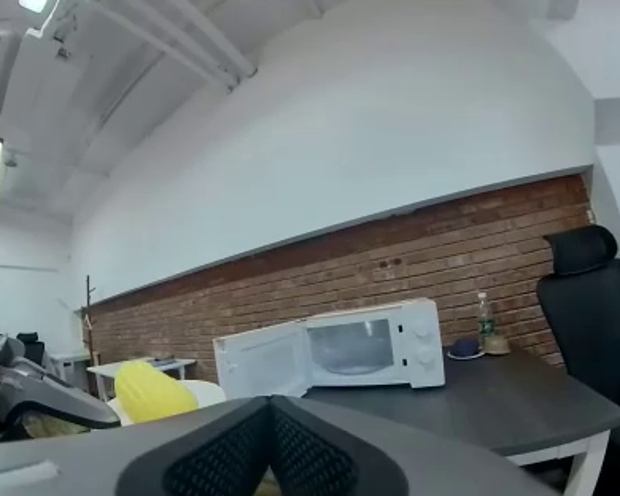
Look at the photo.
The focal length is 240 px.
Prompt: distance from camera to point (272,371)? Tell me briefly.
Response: 0.60 m or so.

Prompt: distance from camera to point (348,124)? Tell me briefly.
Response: 1.24 m or so.

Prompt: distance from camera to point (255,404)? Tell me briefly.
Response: 0.09 m or so.

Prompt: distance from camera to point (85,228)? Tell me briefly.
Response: 2.70 m or so.

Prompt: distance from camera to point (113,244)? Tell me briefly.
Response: 2.14 m or so.

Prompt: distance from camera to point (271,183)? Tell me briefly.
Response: 1.37 m or so.

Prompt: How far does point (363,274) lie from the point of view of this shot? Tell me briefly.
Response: I'd say 1.21 m.

